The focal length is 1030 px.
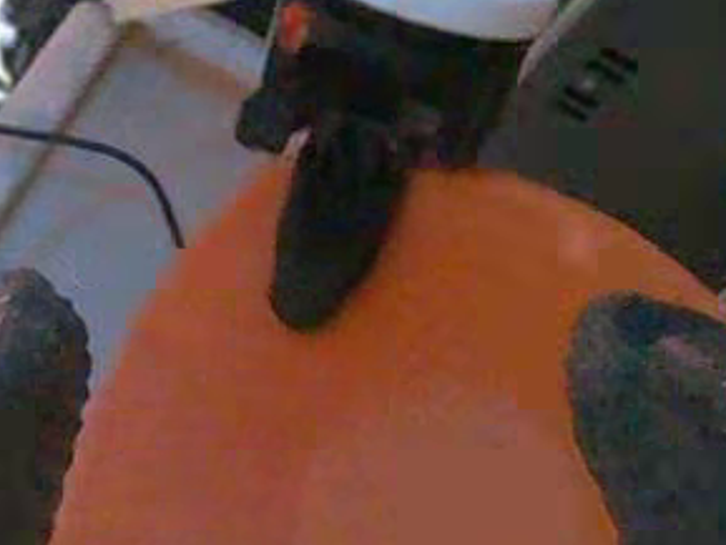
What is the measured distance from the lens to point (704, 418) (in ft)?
0.265

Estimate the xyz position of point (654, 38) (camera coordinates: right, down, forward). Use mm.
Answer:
(129, -105, 468)

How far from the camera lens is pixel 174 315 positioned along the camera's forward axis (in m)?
0.292

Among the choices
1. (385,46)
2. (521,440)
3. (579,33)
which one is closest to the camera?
(385,46)

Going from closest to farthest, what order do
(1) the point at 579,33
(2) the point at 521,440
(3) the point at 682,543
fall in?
(3) the point at 682,543, (2) the point at 521,440, (1) the point at 579,33

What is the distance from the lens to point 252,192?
0.287 metres

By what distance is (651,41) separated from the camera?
1.542 ft

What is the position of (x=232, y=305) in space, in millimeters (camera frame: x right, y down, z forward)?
(-39, 10, 294)

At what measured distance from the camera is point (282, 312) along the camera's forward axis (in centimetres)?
28.9

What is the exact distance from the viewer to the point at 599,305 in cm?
10.1

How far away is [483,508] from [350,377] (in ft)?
0.170

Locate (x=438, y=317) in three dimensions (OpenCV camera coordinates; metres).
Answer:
(0.020, 0.013, 0.288)

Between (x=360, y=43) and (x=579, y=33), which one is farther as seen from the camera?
(x=579, y=33)

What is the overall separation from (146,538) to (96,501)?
0.72 inches

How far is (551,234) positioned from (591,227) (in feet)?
0.033

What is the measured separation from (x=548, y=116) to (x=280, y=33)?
0.951 ft

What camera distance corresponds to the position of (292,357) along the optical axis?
0.978 ft

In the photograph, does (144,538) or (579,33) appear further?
(579,33)

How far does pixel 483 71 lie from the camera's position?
0.248 metres

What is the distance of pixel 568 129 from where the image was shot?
0.515 meters

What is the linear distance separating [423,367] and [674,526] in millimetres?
209

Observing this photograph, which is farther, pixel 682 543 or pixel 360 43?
pixel 360 43

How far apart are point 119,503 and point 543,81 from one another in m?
0.312
